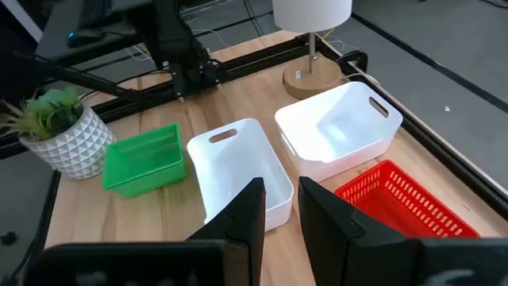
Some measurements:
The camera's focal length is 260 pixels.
Q: Could you estimate how far the white basket at <337, 133> is from the camera? Tell me briefly.
A: 21.2 in from the camera.
Q: Distance from camera: which is greater, the green basket at <144, 164> or the red basket at <383, 191>? Answer in a sentence.
A: The green basket is the farther one.
Q: What would you say the width of the green basket at <144, 164> is? Tell me briefly.
A: About 6.1 in, judging by the image.
Q: What's the 3D distance the green basket at <144, 164> to the white basket at <337, 133>? Tell me briefly.
A: Somewhere around 16.4 in.
